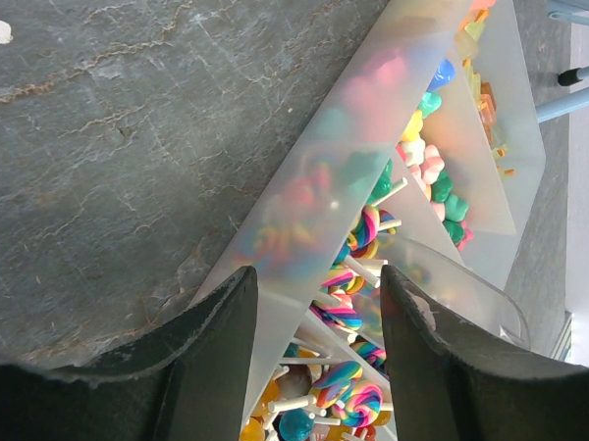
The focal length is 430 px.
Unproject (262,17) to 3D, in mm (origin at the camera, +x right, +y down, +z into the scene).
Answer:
(-13, -87, 183)

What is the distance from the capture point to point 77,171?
0.458 feet

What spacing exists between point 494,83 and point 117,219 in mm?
252

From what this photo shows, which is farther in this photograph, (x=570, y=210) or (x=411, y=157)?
(x=570, y=210)

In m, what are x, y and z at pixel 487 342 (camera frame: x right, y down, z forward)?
(0.037, 0.023, 0.079)

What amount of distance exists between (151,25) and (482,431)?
0.507ft

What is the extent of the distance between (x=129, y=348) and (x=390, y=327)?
0.07 metres

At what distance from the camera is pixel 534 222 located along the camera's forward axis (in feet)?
1.66

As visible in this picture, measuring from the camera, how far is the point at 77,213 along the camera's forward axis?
141 mm

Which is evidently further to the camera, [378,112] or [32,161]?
[378,112]

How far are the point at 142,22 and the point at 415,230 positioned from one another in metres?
0.16

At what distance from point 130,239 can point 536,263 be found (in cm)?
54.1

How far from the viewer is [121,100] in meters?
0.15

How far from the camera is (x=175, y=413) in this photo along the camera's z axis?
2.59 inches

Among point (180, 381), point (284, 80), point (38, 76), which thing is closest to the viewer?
point (180, 381)

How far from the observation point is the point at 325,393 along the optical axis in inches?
7.11

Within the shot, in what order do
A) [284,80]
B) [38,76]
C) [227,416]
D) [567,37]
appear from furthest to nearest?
1. [567,37]
2. [284,80]
3. [38,76]
4. [227,416]

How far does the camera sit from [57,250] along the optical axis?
13.8 centimetres

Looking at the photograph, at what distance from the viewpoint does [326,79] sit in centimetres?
21.5

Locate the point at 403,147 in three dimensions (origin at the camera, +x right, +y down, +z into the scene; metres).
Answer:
(0.064, -0.042, 0.243)

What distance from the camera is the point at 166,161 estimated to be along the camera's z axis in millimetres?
160

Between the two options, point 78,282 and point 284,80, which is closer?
point 78,282
